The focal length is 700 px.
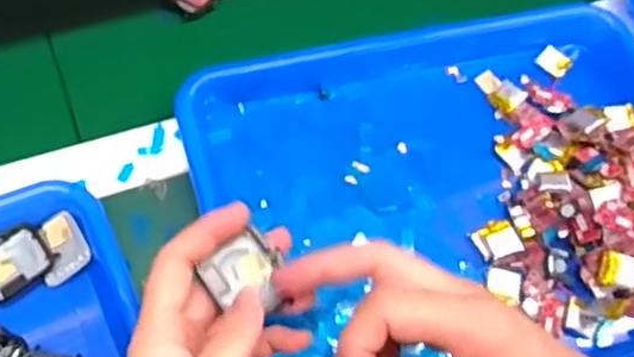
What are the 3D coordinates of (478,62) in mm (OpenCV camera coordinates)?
(115, -84, 518)

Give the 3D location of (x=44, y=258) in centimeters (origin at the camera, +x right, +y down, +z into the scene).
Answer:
(-16.2, 4.7, 40.3)

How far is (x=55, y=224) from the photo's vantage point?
41.1 centimetres

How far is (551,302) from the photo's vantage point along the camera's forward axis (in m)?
0.43

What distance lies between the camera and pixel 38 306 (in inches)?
15.53

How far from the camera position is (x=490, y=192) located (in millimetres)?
475

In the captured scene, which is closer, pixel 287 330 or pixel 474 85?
pixel 287 330

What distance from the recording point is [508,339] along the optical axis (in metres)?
0.29

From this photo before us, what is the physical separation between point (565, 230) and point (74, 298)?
0.30m

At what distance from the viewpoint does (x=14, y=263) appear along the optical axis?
0.40 metres

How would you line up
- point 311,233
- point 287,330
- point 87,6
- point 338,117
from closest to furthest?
point 287,330, point 311,233, point 338,117, point 87,6

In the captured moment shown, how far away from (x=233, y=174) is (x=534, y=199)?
7.54 inches

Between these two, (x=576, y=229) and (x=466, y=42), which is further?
(x=466, y=42)

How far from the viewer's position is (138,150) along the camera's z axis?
1.499 feet

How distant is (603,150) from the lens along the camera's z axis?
0.48 metres

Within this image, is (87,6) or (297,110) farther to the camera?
(87,6)

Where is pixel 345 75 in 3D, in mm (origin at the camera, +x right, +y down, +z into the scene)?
(18, -72, 488)

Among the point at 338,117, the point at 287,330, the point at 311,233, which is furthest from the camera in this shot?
the point at 338,117

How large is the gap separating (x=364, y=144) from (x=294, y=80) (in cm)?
6.5

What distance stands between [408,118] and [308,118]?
6.9 cm

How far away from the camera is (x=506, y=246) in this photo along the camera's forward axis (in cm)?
44.5

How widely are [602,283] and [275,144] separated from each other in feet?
0.71

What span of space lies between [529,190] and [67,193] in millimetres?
289
